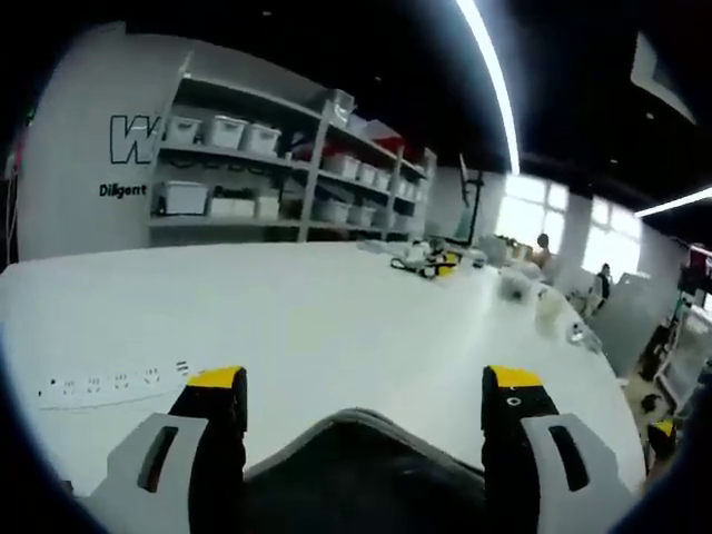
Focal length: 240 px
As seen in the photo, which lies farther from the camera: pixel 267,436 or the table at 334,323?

table at 334,323

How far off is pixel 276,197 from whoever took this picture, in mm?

2278

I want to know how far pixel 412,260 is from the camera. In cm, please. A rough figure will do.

83

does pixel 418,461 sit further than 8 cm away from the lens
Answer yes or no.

yes

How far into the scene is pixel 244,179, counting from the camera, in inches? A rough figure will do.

87

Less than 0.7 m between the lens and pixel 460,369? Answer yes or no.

yes

